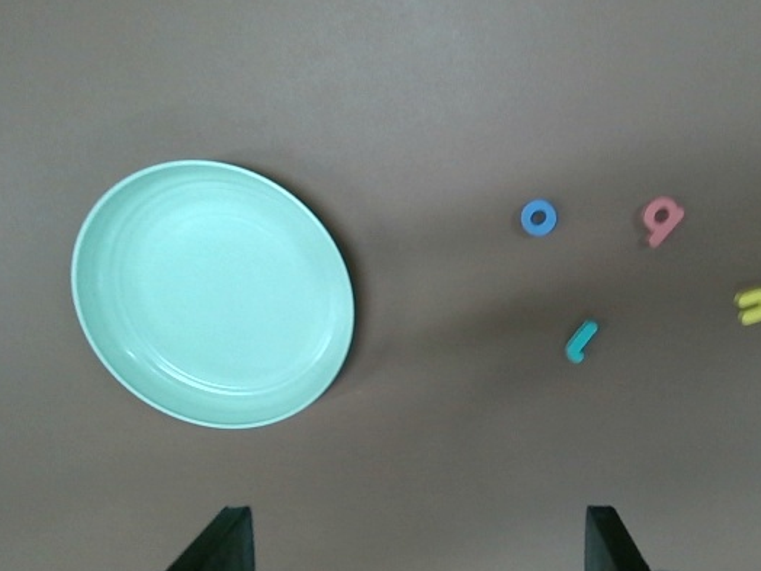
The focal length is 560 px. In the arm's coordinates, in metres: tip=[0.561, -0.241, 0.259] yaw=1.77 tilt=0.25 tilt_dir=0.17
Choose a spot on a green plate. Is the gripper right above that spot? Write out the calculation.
Green plate: pixel (211, 285)
Where the gripper would land: (443, 270)
Error right in the picture ≈ -0.171 m
Error up in the picture ≈ -0.006 m
Picture right, in the arm's axes = (cos(yaw), sin(yaw)) = (cos(1.77), sin(1.77)) = (-0.198, 0.980)
Picture up, in the arm's axes = (-sin(yaw), cos(yaw)) = (-0.980, -0.198)
Move = error right * picture right + error up * picture up = -0.171 * (-0.198, 0.980) + (-0.006) * (-0.980, -0.198) = (0.040, -0.166) m
Target = tip + move = (0.561, -0.241) + (0.040, -0.166) = (0.601, -0.407) m
Distance to move = sqrt(0.040^2 + (-0.166)^2) = 0.171 m
Lined up (within 0.02 m)? 0.171 >= 0.02, so no
